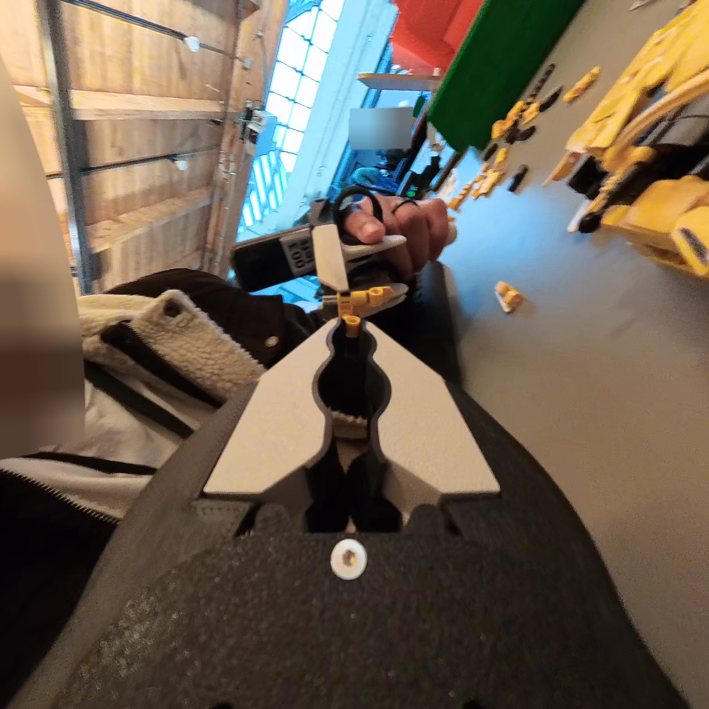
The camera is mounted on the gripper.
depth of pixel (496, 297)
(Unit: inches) About 9.4 in from the camera.
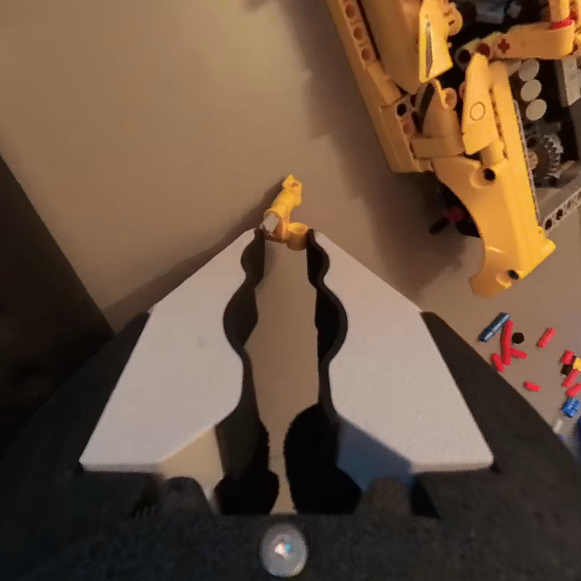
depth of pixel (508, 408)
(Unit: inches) About 2.9 in from the camera.
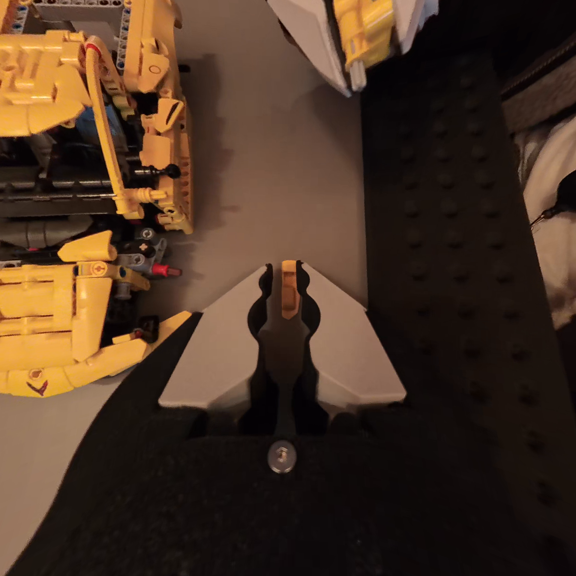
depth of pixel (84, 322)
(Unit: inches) About 4.4 in from the camera.
